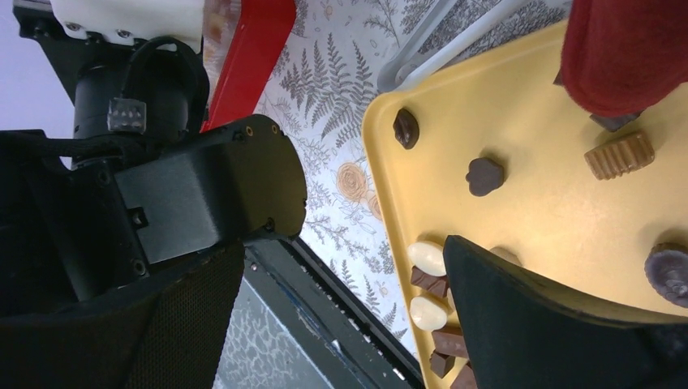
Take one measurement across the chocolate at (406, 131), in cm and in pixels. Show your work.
Actual size ≈ 3.1 cm
Opposite edges: (406, 109), (406, 148)
Size in pixels = 148 - 109 = 39 px
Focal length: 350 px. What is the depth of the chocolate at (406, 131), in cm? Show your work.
Distance = focal length * actual size / size in pixels = 350 * 3.1 / 39 = 27.8 cm
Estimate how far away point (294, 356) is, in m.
0.509
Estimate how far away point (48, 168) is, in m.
0.135
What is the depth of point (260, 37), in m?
0.334
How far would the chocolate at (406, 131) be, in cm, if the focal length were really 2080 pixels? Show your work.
Distance = focal length * actual size / size in pixels = 2080 * 3.1 / 39 = 165.3 cm
